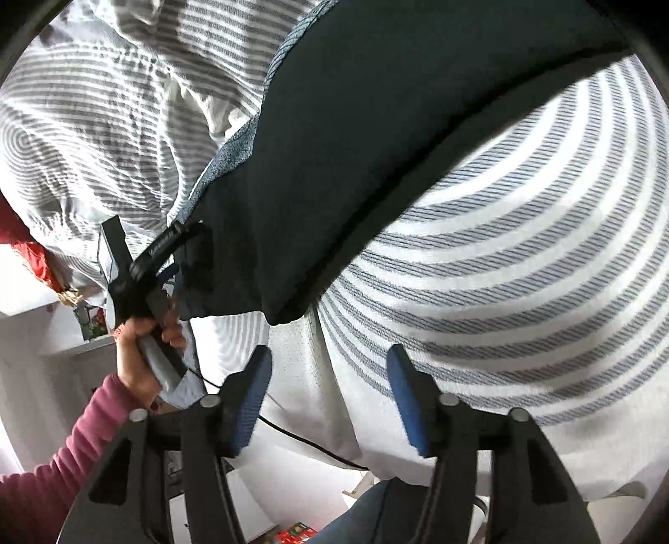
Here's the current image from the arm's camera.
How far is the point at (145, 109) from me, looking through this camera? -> 22.3 centimetres
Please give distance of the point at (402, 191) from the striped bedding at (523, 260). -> 7.0 centimetres
